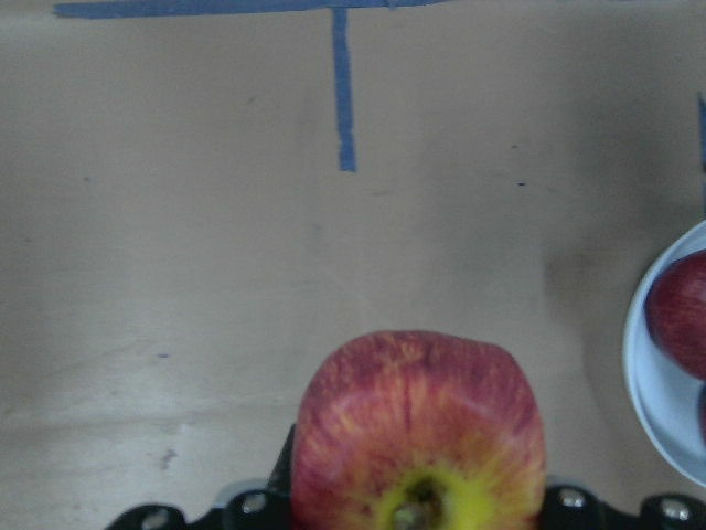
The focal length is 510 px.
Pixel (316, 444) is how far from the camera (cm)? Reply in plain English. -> From the viewpoint of this photo, pixel (316, 444) is 10.9 centimetres away.
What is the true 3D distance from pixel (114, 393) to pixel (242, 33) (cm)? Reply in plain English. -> From pixel (114, 393) to pixel (242, 33) it is 22.5 centimetres.
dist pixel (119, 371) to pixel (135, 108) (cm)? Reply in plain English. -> In the real scene, pixel (119, 371) and pixel (135, 108) are separated by 15.3 centimetres, point to point.
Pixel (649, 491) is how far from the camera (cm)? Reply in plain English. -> In this image, the depth of pixel (649, 491) is roughly 33.2 centimetres.
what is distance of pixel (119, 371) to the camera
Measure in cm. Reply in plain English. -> Pixel (119, 371) sits 30.0 centimetres from the camera.
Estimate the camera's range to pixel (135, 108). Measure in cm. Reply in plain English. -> Pixel (135, 108) appears at a camera distance of 29.7 centimetres.
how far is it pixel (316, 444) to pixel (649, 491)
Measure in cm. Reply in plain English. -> A string stretched from pixel (316, 444) to pixel (649, 491) would measure 31.9 centimetres.
